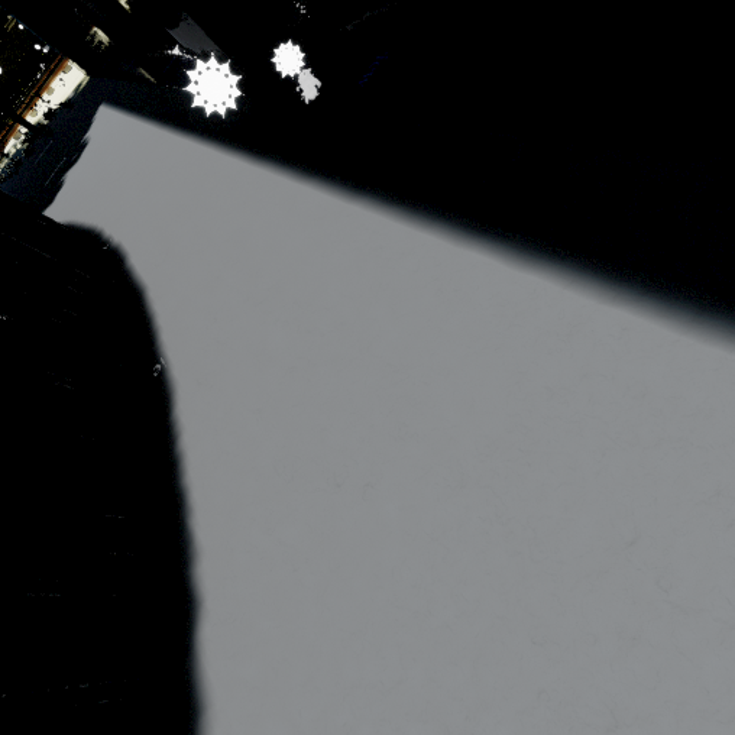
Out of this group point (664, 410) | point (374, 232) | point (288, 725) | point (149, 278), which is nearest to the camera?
point (664, 410)

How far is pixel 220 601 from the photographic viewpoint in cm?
208

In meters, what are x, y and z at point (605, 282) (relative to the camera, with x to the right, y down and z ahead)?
(0.83, -0.30, 1.55)

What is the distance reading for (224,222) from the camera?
351cm

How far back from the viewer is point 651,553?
1212mm

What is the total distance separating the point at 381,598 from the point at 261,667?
0.59 metres

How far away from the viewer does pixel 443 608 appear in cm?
150

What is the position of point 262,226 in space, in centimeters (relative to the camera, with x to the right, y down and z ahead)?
(-71, -97, 314)

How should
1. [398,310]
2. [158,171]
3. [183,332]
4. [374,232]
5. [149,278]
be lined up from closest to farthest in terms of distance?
[398,310]
[374,232]
[183,332]
[149,278]
[158,171]

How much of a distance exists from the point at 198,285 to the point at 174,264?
59 centimetres

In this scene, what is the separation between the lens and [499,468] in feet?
5.03

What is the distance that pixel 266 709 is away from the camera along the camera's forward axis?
174 centimetres

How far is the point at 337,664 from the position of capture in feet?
5.40

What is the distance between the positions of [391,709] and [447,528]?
0.55 metres

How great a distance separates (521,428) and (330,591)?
919mm

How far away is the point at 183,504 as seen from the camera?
2512mm

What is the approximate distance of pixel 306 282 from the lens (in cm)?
260

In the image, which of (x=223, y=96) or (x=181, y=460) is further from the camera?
(x=181, y=460)

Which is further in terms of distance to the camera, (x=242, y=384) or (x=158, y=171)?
(x=158, y=171)

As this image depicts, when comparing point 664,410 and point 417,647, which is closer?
point 664,410

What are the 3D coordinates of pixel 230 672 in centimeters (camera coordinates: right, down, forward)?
(-53, 118, 191)

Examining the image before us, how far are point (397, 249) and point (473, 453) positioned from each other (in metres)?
1.10

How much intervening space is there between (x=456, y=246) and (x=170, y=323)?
2.28 m
